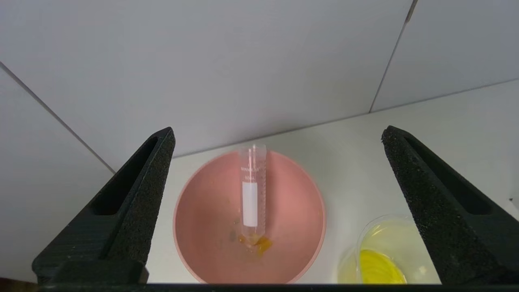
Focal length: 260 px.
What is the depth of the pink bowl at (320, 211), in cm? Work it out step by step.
Physical span ≈ 14.7 cm
Edge pixels: (174, 217), (324, 217)
Span in pixels = 324 - 174 = 150 px
Distance = focal length × physical span / span in pixels = 260 × 14.7 / 150 = 25.5 cm
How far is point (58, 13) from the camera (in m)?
0.20
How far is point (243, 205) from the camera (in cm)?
28.3
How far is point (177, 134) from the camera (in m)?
0.35
